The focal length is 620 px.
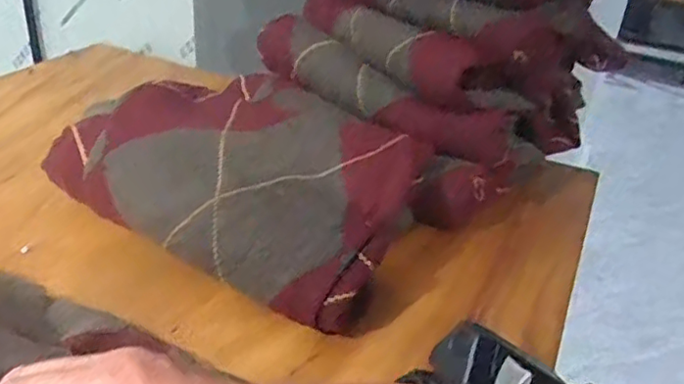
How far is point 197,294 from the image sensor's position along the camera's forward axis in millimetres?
530

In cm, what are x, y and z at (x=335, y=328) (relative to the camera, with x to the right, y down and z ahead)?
(-0.5, 10.6, 48.2)

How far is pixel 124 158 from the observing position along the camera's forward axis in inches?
22.39

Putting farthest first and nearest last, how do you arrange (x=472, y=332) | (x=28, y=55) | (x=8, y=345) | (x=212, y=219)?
(x=28, y=55)
(x=212, y=219)
(x=8, y=345)
(x=472, y=332)

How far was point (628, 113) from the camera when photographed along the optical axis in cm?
54.7

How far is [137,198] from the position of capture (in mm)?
577

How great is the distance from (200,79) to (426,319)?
543mm

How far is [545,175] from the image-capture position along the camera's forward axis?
703 mm

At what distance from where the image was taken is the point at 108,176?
1.856 feet

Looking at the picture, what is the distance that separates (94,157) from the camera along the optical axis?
57.1cm

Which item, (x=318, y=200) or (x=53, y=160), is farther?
(x=53, y=160)

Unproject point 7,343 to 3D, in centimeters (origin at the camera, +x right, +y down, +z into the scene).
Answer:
(-21.5, 9.7, 40.1)

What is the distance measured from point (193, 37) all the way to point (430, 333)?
0.71 meters

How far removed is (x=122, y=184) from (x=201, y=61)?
0.57 meters

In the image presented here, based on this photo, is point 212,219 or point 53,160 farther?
point 53,160

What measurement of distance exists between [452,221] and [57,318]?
1.170ft

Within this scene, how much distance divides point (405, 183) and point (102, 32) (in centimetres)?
83.9

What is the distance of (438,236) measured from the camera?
594mm

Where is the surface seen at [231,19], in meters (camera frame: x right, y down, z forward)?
(-0.208, -0.326, 1.177)

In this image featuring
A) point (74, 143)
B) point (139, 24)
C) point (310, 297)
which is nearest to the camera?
point (310, 297)

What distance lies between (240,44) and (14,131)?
563 mm

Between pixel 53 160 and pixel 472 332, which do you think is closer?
pixel 472 332

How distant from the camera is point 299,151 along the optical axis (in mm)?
573
